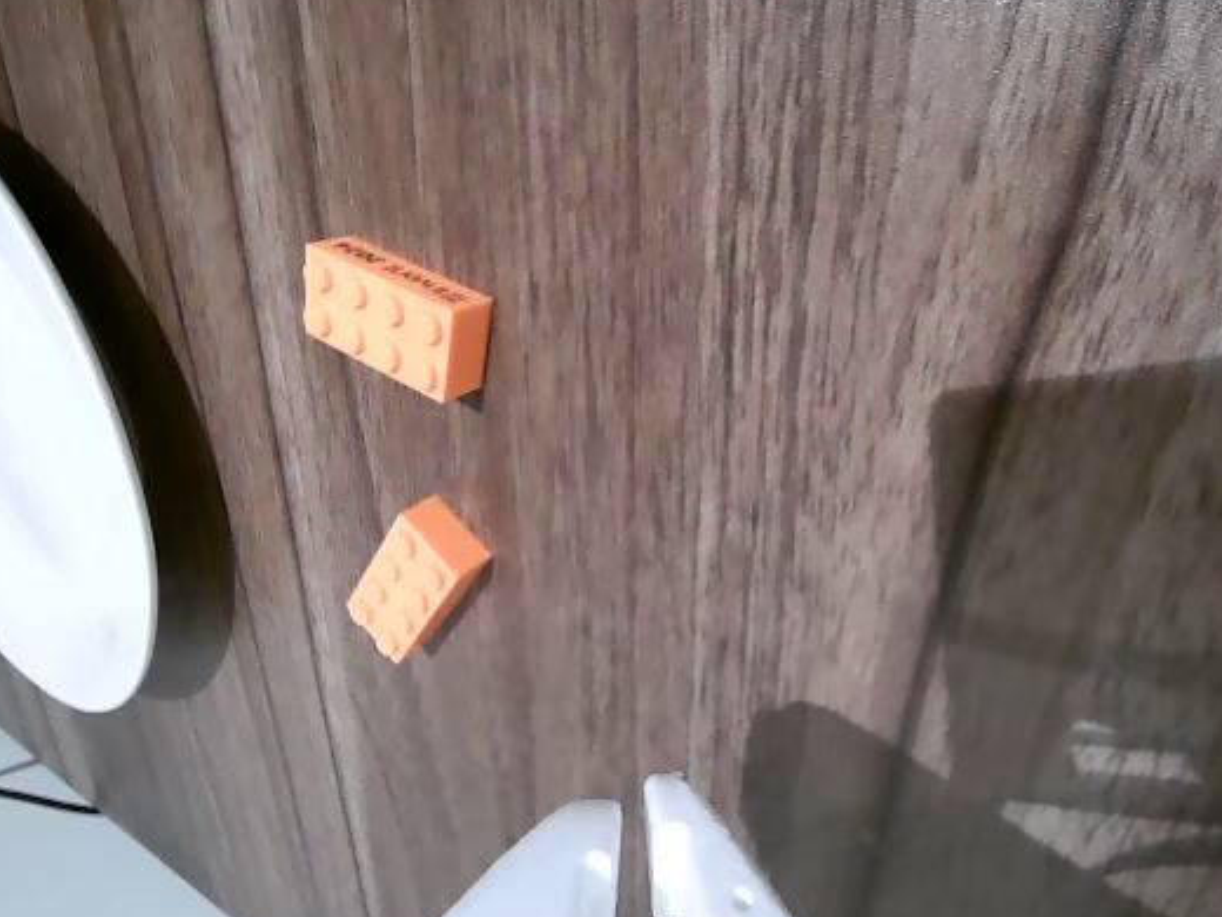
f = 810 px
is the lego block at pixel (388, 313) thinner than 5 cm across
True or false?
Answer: true
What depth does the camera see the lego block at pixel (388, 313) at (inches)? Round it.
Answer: 5 in
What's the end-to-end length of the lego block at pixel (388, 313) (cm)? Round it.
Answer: 4 cm
